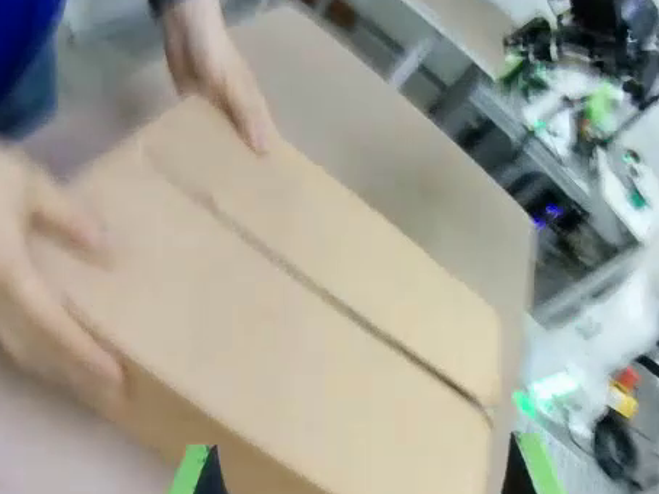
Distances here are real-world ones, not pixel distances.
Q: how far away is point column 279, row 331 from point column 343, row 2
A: They're about 286.9 centimeters apart.
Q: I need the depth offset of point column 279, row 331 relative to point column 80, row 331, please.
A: It's 7.8 centimeters farther away.
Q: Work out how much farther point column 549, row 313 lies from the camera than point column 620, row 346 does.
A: Around 135.5 centimeters, I think.
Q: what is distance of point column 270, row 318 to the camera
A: Estimated at 34.1 centimeters.
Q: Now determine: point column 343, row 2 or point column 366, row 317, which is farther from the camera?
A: That's point column 343, row 2.
